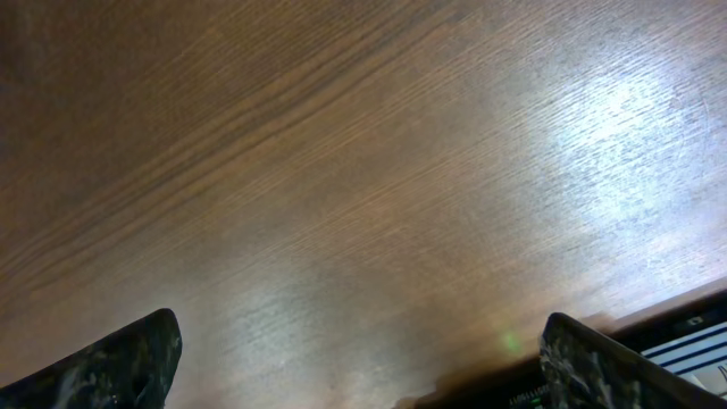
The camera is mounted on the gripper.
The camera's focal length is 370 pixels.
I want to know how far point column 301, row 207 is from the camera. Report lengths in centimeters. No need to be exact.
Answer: The range from the camera to point column 301, row 207 is 26 centimeters.
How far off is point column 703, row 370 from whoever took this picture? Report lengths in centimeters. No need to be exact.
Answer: Measured from the camera, point column 703, row 370 is 33 centimeters away.
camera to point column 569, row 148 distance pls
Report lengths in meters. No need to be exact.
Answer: In this image, the depth of point column 569, row 148 is roughly 0.24 meters.
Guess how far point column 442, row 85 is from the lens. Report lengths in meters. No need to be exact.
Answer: The depth of point column 442, row 85 is 0.22 meters.
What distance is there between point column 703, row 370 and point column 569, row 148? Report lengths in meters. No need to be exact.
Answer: The real-world distance between point column 703, row 370 and point column 569, row 148 is approximately 0.27 meters.
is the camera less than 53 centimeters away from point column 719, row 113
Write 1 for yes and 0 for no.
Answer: 1
